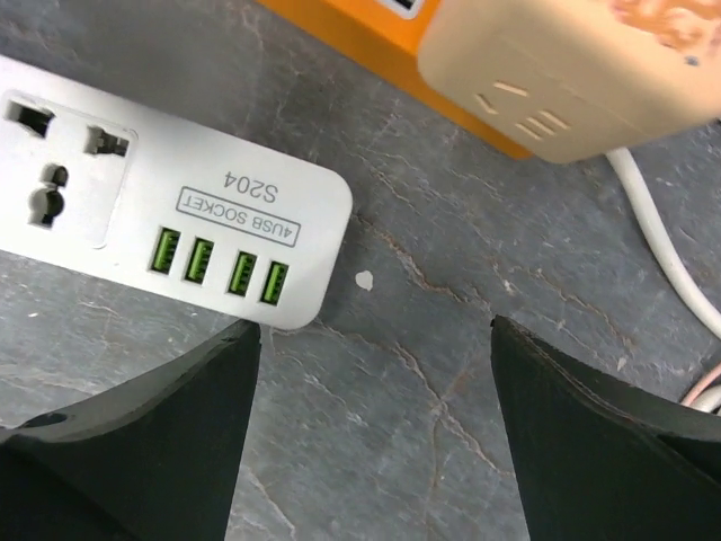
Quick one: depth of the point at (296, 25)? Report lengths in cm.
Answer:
16.5 centimetres
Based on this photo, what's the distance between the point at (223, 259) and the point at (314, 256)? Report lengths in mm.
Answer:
26 millimetres
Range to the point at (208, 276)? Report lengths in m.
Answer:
0.139 metres
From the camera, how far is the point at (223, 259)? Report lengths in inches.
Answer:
5.5 inches
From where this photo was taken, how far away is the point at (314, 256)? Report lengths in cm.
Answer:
14.2 centimetres
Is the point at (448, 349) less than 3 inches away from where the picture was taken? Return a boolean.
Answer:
false
